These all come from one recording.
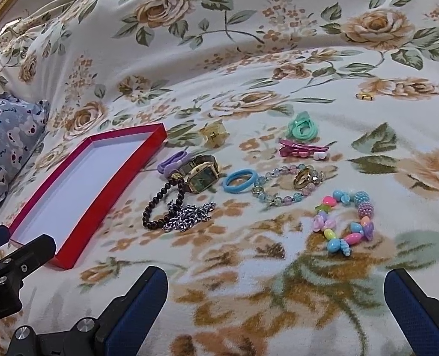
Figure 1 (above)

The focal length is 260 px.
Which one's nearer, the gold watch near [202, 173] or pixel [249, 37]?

the gold watch near [202, 173]

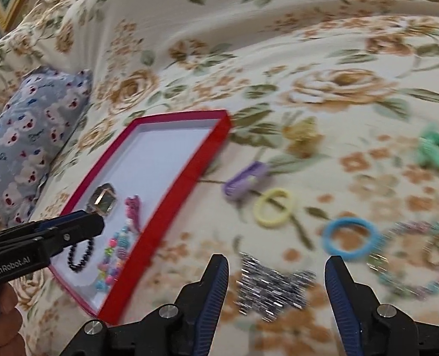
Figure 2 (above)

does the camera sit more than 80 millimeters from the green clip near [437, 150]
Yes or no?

yes

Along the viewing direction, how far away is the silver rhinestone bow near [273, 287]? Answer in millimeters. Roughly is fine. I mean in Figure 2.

165 millimeters

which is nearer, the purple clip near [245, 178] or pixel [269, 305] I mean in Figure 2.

pixel [269, 305]

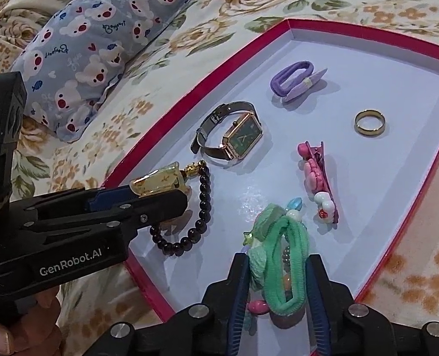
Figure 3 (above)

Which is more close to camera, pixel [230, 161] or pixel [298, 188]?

pixel [298, 188]

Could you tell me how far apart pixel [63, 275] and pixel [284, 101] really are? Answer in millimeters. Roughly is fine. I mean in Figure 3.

195 millimeters

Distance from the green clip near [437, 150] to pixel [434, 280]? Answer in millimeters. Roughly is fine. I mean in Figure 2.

117 millimeters

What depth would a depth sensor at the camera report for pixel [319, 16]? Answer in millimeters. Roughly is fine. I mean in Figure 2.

428 millimeters

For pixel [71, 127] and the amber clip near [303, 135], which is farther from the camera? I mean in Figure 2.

pixel [71, 127]

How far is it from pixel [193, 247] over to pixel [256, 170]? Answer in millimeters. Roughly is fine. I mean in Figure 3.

68 millimeters

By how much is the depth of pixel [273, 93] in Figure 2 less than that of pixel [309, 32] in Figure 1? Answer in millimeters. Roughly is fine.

188 millimeters

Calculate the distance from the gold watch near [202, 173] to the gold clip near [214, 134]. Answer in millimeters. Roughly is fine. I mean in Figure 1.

89 millimeters

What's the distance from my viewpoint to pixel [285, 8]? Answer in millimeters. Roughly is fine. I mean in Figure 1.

546 millimeters

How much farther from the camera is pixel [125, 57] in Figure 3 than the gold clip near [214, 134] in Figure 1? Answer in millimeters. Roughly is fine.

178 millimeters

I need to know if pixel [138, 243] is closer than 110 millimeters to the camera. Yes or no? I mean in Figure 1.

no

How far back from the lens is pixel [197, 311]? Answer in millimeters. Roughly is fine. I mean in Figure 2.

80 millimeters

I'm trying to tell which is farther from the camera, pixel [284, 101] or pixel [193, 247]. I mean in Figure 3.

pixel [284, 101]

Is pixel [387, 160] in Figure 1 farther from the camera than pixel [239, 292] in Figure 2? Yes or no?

yes

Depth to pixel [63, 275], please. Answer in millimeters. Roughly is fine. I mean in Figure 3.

108 millimeters

